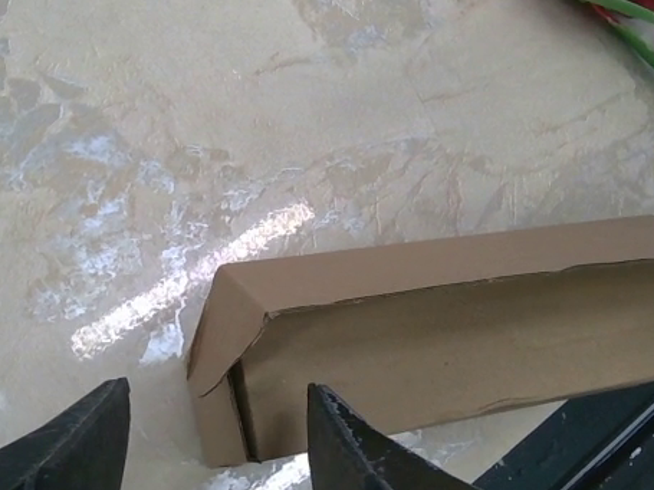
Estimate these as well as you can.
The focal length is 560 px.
- Q: how far are the fingertips from the box at (441, 331)?
A: 27.1 cm
B: 8.4 cm
C: 15.1 cm
- B
